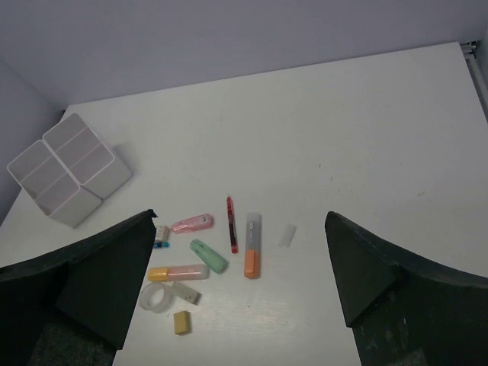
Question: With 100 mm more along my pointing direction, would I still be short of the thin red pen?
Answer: yes

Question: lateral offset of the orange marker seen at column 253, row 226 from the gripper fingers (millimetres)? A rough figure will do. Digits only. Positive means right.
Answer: +9

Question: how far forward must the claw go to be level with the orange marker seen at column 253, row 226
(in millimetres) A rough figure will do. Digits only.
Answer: 202

